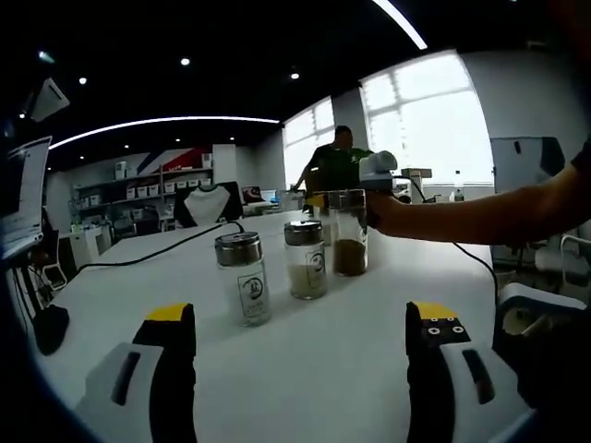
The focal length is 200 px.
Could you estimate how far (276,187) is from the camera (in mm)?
4734

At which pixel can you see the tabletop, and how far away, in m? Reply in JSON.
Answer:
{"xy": [305, 351], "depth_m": 0.130}

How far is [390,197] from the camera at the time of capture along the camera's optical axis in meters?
0.32

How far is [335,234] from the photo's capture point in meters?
0.27

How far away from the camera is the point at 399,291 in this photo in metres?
0.20

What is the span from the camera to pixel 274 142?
453.4 centimetres

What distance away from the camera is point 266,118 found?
143.74 inches

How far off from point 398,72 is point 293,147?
2717mm

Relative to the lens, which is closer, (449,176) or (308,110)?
(449,176)

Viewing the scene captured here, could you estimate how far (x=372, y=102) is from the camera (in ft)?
7.69

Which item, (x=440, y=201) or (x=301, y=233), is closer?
(x=301, y=233)

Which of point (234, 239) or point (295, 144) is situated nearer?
point (234, 239)

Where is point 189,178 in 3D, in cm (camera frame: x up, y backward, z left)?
(107.6, -423.7, 282.8)

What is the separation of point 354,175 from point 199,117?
338.9cm

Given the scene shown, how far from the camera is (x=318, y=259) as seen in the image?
213mm

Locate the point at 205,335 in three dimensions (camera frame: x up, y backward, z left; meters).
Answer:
(-0.109, -0.146, 0.092)

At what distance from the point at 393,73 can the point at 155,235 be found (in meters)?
3.16

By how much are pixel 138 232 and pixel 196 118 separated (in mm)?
2657
